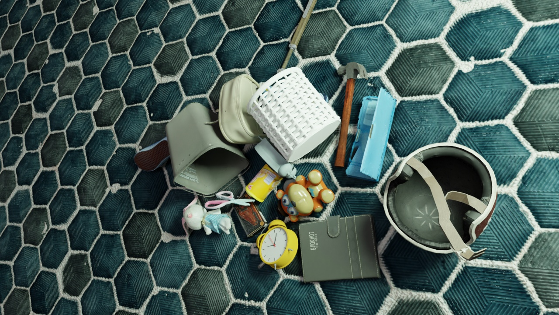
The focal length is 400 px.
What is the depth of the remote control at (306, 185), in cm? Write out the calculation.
Edge pixels: (282, 188), (326, 187)
Real span across the view ≈ 12.8 cm
Span in the image = √((326 − 282)² + (188 − 187)²) = 44 px
Depth = focal length × real span / span in the image = 400 × 12.8 / 44 = 116.4 cm
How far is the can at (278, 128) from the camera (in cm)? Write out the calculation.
Edge pixels: (276, 114), (276, 146)
Real span across the view ≈ 9.6 cm
Span in the image = 146 − 114 = 32 px
Depth = focal length × real span / span in the image = 400 × 9.6 / 32 = 120.0 cm
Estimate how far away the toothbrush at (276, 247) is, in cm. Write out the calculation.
Edge pixels: (278, 227), (278, 268)
Real span across the view ≈ 11.8 cm
Span in the image = 268 − 227 = 41 px
Depth = focal length × real span / span in the image = 400 × 11.8 / 41 = 115.1 cm
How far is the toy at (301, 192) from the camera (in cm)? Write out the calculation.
Edge pixels: (283, 211), (324, 183)
Real span across the view ≈ 13.7 cm
Span in the image = √((324 − 283)² + (211 − 183)²) = 50 px
Depth = focal length × real span / span in the image = 400 × 13.7 / 50 = 109.6 cm
